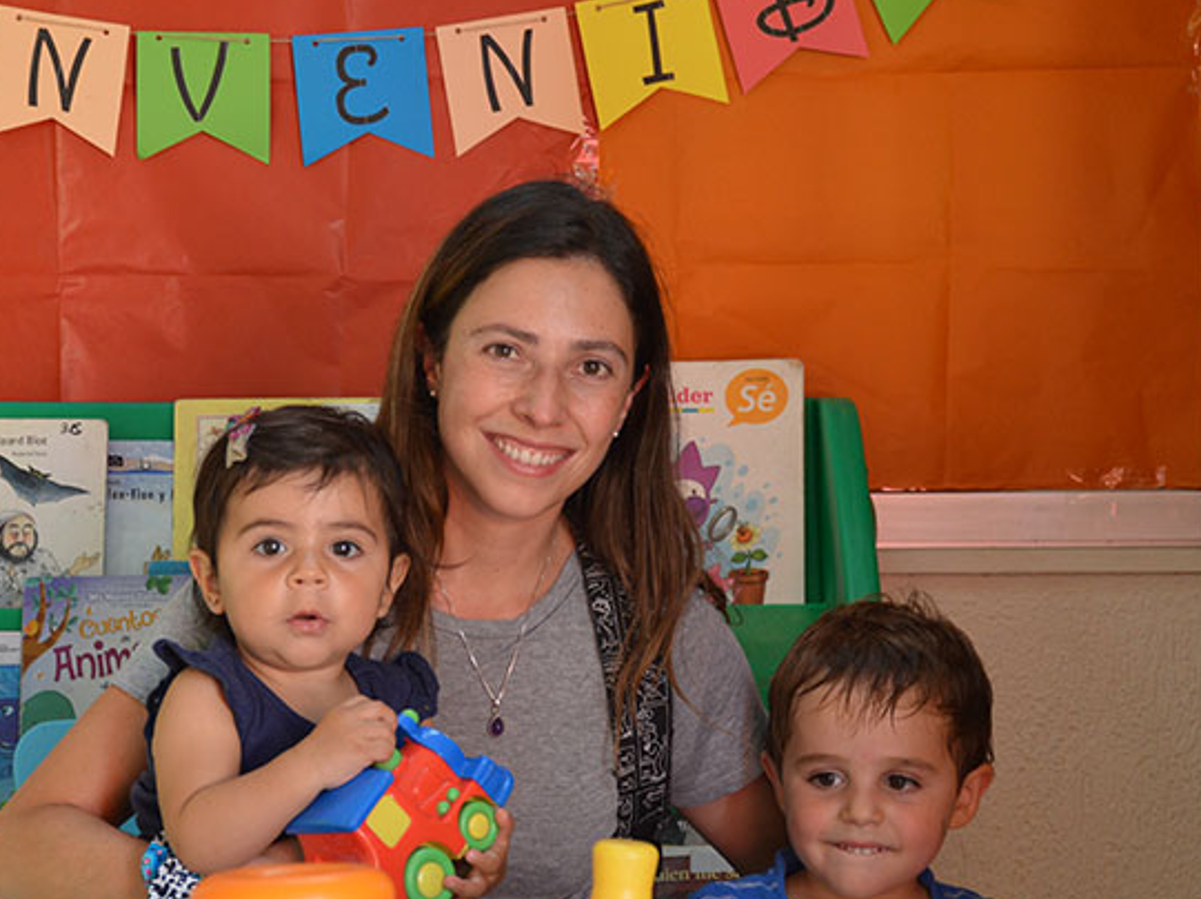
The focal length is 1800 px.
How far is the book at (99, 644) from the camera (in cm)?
203.7
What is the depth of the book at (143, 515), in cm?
215.0
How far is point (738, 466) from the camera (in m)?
2.131
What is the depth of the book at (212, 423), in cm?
211.9
